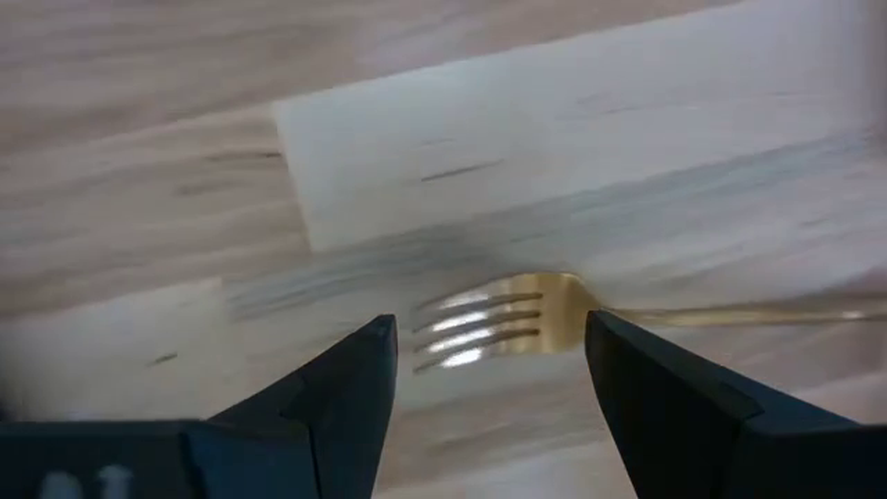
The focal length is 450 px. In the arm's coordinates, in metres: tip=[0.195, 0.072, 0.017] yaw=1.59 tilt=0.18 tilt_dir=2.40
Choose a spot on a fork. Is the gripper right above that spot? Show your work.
Fork: at (502, 323)
Spot straight below the gripper: (469, 296)
Offset right in the image ~ 0.010 m
Offset up in the image ~ -0.008 m
Image right, in the arm's axes = (cos(yaw), sin(yaw)) = (cos(1.59), sin(1.59)) = (-0.019, 1.000)
Image up, in the arm's axes = (-sin(yaw), cos(yaw)) = (-1.000, -0.019)
Move = offset right * image right + offset up * image up = 0.010 * (-0.019, 1.000) + (-0.008) * (-1.000, -0.019) = (0.008, 0.010) m
Target = tip + move = (0.195, 0.072) + (0.008, 0.010) = (0.203, 0.082) m
Distance to move = sqrt(0.008**2 + 0.010**2) = 0.013 m
Lined up (within 0.02 m)? 0.013 < 0.02, so yes
